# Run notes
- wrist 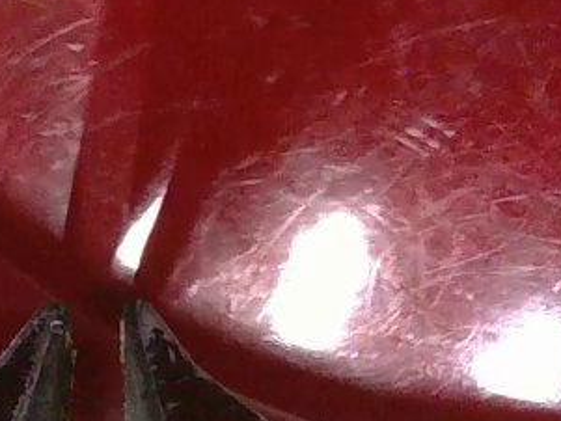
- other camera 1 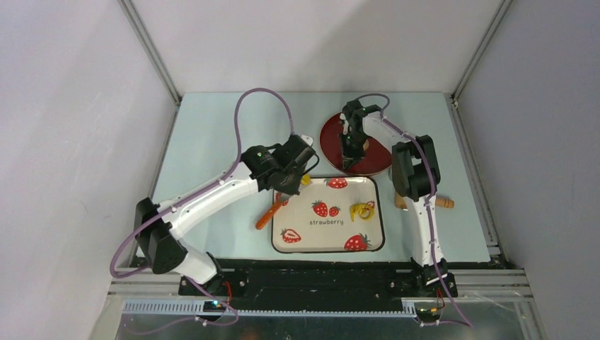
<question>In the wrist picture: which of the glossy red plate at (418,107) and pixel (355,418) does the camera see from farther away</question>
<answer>pixel (355,418)</answer>
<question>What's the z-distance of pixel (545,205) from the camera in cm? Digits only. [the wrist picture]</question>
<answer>12.2</answer>
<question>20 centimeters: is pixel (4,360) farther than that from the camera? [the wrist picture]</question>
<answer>Nope</answer>
